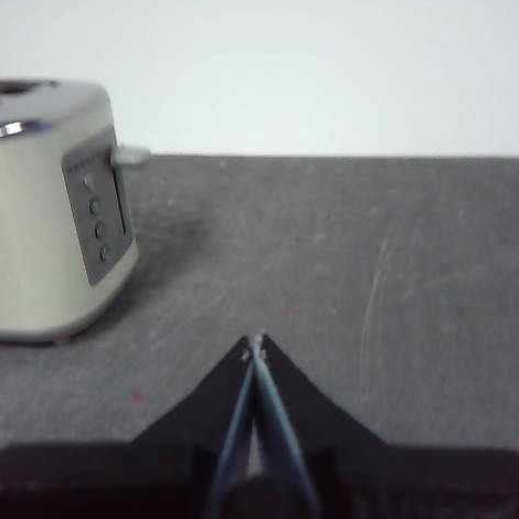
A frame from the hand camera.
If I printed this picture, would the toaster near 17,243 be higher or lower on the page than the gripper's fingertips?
Higher
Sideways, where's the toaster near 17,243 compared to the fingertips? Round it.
Left by 16 cm
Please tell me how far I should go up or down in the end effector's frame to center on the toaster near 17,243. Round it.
Down by 5 cm
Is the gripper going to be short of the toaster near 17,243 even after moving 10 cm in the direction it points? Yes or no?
Yes
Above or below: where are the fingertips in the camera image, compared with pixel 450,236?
Below
